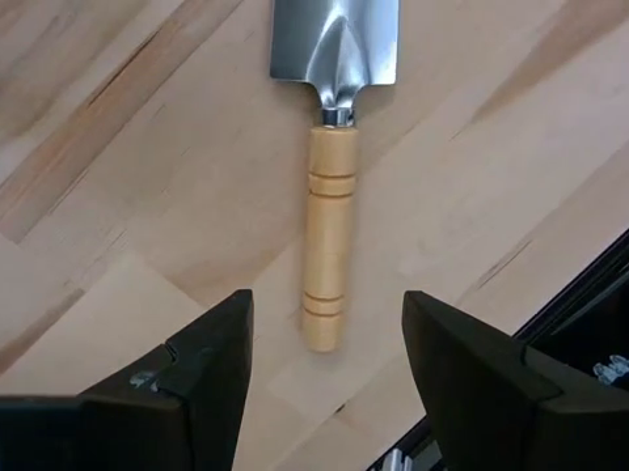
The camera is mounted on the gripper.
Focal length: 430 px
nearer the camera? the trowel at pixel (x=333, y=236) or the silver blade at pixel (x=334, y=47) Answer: the silver blade
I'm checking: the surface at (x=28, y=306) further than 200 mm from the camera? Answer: no
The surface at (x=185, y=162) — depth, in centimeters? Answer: 14.5 cm
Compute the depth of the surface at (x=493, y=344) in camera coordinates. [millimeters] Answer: 76 mm
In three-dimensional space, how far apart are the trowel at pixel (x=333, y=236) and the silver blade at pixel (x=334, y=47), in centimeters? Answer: 6.7 cm
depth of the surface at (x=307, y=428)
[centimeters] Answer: 21.7 cm
